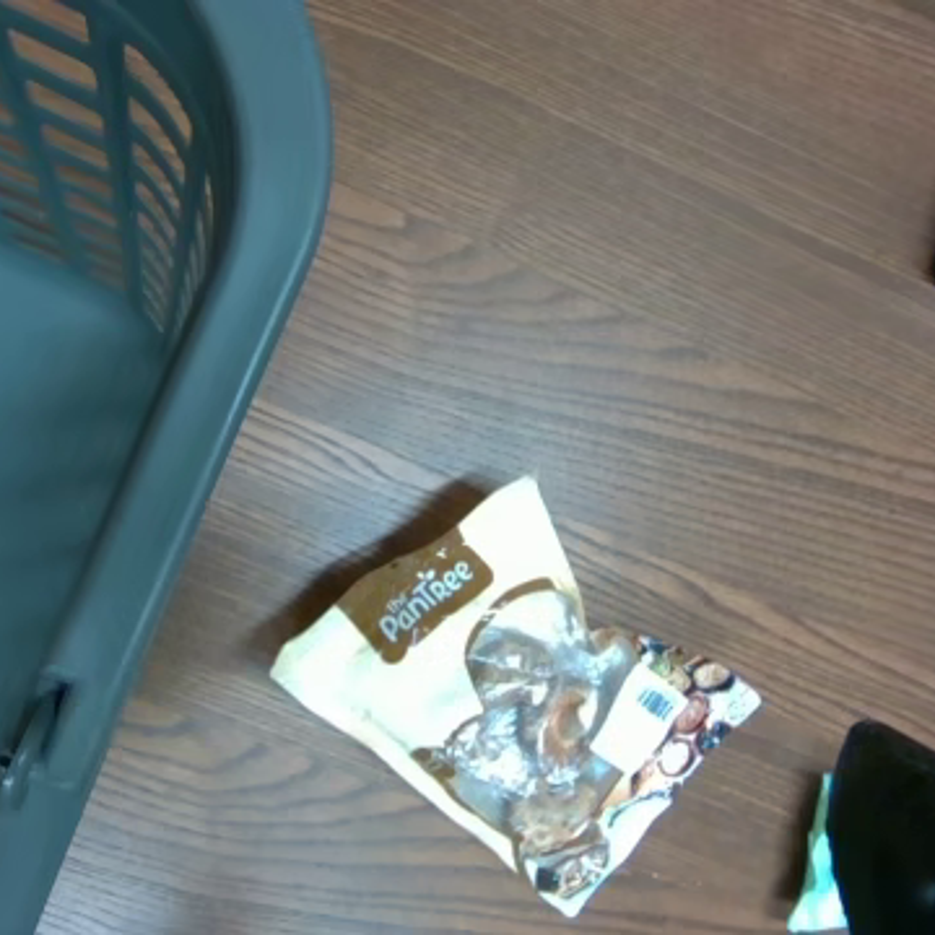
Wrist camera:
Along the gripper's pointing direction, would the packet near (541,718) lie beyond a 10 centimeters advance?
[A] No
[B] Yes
B
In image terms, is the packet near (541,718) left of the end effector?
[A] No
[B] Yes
A
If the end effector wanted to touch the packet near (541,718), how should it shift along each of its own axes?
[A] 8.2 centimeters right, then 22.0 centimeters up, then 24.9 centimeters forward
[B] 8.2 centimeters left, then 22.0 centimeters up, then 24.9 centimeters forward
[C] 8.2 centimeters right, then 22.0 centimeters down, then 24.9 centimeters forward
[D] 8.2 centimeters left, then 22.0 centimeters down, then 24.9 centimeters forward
C
